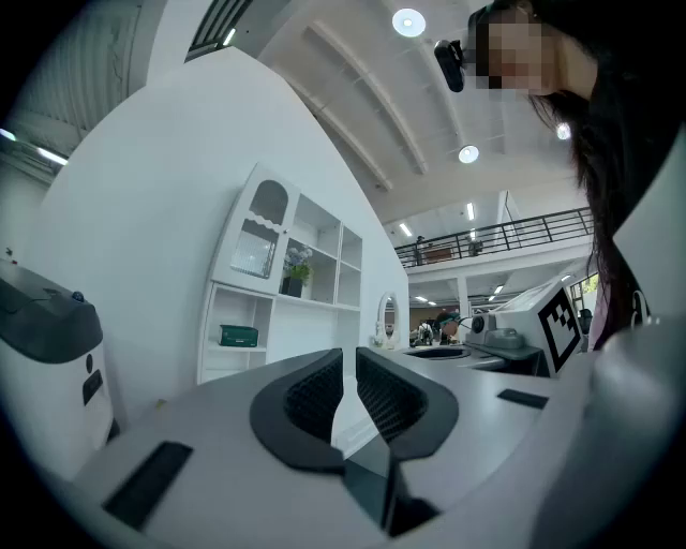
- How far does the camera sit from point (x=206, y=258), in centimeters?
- 69.2 cm
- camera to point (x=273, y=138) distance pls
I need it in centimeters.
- 107.7 cm
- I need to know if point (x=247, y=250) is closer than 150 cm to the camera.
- Yep
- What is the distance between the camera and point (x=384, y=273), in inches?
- 87.1 in
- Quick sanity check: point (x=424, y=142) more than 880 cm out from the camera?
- Nope
